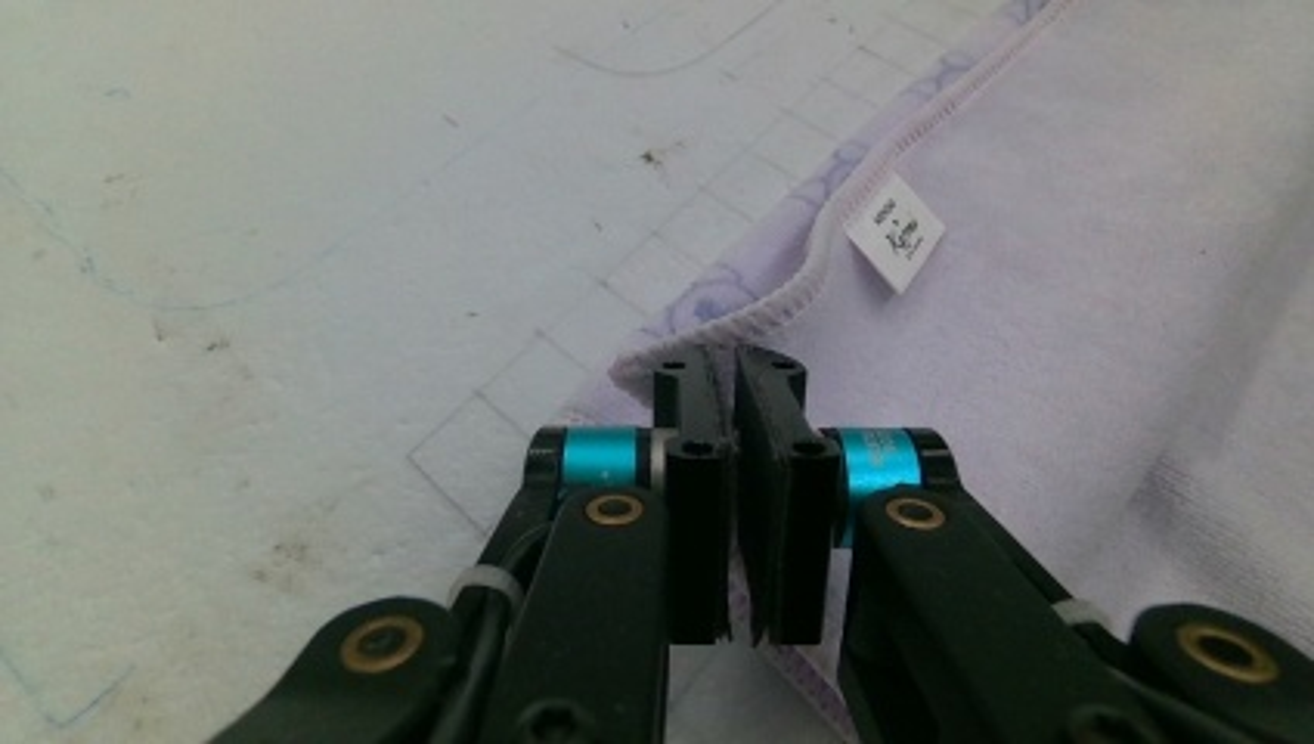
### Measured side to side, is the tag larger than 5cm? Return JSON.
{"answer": false}

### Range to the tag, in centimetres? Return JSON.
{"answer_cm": 16.6}

